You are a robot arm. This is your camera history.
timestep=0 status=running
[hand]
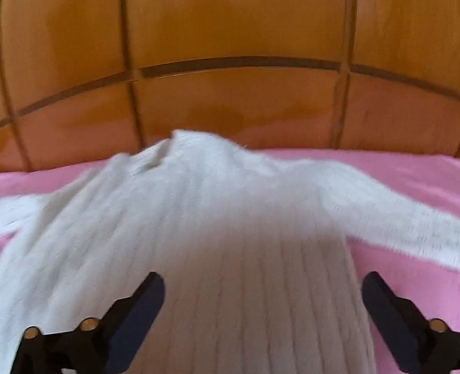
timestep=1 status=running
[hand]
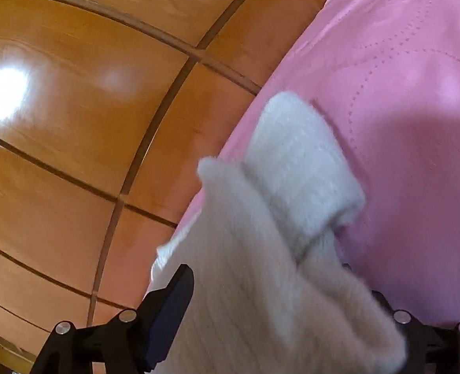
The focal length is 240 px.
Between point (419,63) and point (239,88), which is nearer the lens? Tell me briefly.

Going with point (419,63).

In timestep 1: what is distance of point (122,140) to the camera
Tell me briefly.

Around 49.2cm.

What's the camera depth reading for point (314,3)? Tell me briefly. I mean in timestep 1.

Approximately 42.3cm.

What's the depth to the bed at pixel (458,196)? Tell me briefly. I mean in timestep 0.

26.7cm.

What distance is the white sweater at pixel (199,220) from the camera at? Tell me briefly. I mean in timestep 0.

Maybe 25.9cm.

